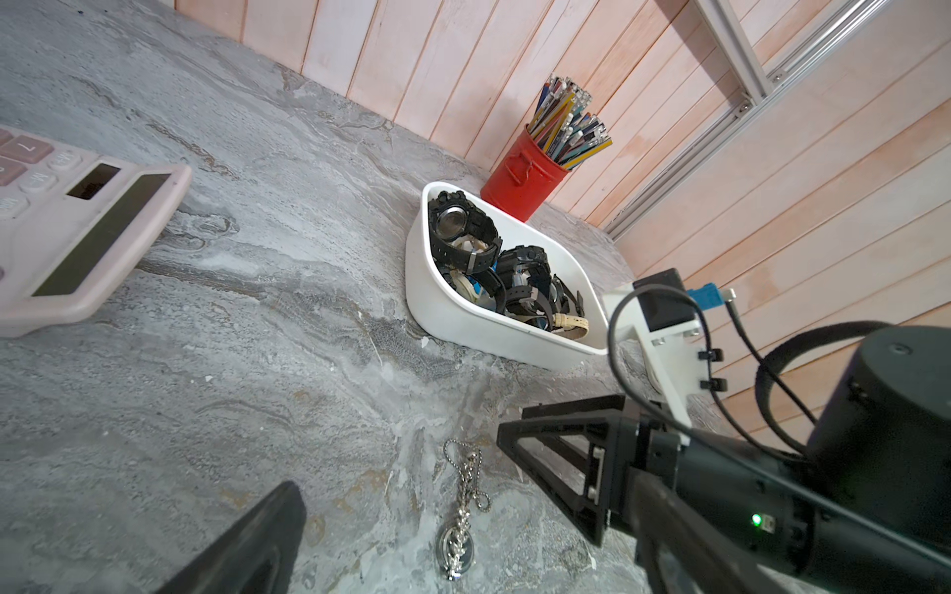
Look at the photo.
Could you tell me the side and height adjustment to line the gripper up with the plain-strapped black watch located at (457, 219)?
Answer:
1.0 cm to the left; 0.8 cm up
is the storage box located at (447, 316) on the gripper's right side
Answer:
no
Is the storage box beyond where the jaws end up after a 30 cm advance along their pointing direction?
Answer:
no
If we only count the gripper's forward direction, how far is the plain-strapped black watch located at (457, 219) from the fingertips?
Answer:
27.0 cm
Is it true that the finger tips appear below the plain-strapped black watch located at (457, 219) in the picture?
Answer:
yes
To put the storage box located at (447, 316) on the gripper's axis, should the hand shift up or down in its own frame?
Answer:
down
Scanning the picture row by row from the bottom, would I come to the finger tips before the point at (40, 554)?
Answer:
no
